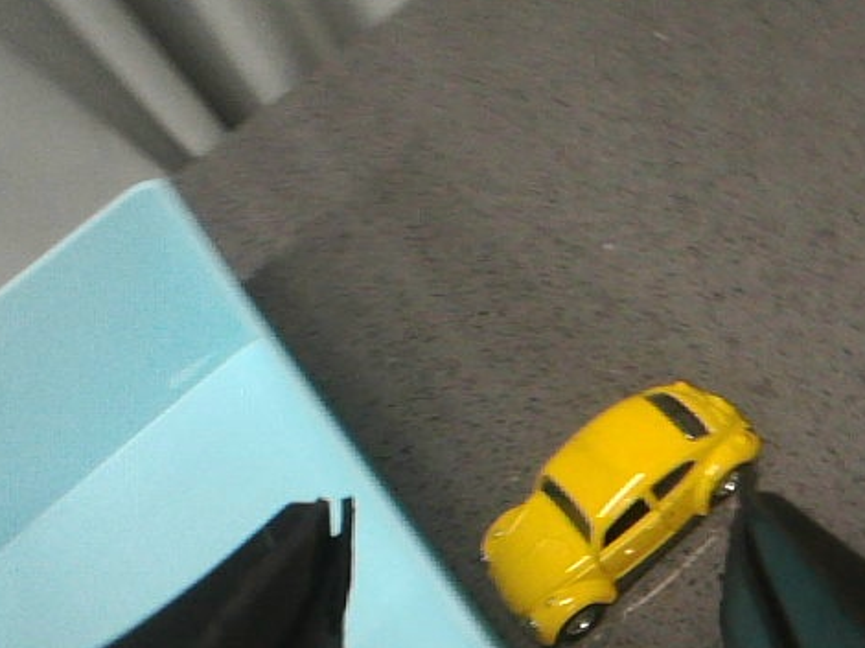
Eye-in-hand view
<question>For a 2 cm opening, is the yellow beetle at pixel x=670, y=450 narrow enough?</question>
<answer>No.</answer>
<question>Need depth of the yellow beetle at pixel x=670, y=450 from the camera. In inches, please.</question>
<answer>It's about 11.6 in away.</answer>
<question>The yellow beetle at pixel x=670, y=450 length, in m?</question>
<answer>Around 0.102 m long.</answer>
